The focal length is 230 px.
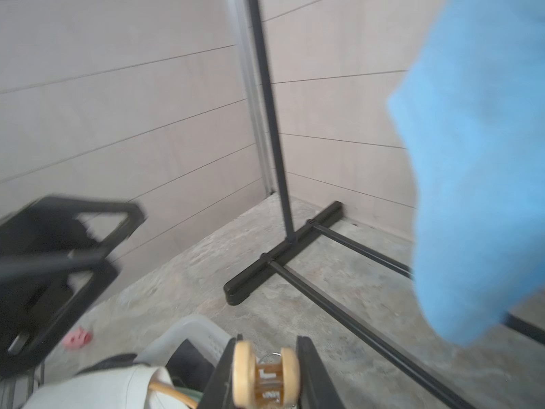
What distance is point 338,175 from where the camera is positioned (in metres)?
0.60

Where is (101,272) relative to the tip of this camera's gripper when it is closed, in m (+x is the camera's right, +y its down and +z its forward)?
(-0.119, -0.012, 0.064)

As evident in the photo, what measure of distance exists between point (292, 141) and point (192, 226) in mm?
401

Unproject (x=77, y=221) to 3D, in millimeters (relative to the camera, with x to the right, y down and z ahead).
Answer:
(-170, 14, 197)

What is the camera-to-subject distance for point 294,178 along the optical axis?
0.74 meters

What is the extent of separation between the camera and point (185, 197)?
2.299ft

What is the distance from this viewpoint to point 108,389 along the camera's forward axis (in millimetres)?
234

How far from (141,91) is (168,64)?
0.09 m

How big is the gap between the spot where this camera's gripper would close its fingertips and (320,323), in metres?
0.36

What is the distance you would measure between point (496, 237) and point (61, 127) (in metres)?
0.69

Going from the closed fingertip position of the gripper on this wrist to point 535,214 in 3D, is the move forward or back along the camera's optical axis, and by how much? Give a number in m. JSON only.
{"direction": "back", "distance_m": 0.021}

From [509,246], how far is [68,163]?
2.296ft

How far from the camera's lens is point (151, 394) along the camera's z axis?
235 mm

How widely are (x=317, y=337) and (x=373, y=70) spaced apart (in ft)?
1.53

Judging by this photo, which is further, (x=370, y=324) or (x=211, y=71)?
(x=211, y=71)

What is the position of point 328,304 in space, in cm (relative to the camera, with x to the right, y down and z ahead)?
(10.3, 17.3, 41.8)

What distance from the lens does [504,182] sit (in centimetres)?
7.8

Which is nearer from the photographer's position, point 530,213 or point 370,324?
point 530,213

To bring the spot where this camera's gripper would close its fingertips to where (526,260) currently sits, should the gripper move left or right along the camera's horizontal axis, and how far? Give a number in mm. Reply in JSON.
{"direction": "right", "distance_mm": 87}

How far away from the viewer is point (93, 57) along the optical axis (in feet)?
1.64

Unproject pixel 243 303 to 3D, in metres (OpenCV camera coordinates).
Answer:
(-0.063, 0.197, 0.478)

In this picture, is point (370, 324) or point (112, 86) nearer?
point (370, 324)

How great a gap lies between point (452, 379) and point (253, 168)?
0.70m

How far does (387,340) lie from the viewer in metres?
0.37

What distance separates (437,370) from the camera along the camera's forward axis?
32.3cm

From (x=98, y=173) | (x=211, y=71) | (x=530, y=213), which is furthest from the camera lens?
(x=211, y=71)

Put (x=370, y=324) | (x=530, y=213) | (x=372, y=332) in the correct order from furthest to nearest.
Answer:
(x=370, y=324) > (x=372, y=332) > (x=530, y=213)
